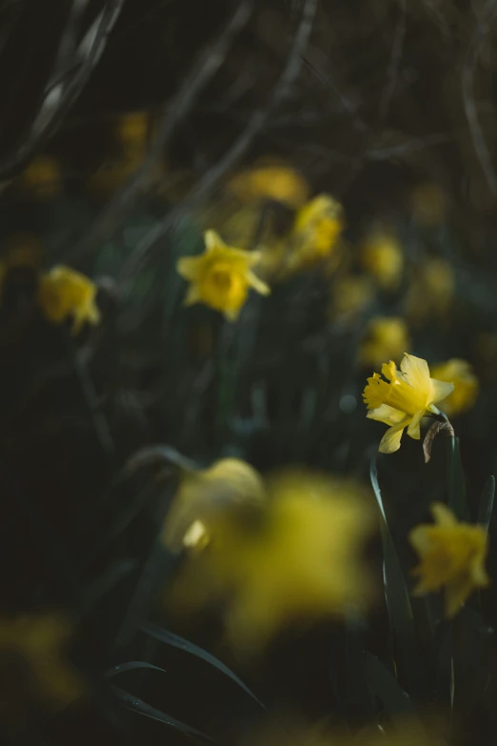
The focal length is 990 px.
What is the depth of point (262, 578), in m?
0.672
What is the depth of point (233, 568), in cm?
69.2
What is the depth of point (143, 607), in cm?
83.8
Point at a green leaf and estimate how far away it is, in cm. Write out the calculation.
Position in the image: (398, 605)
Endpoints: (373, 456), (415, 693)
Apparent size = sqrt((415 - 373)**2 + (693 - 456)**2) = 241 px
Actual size ~ 17.0 cm
Distance = focal length * actual size / apparent size = 990 * 17.0 / 241 = 69.8 cm
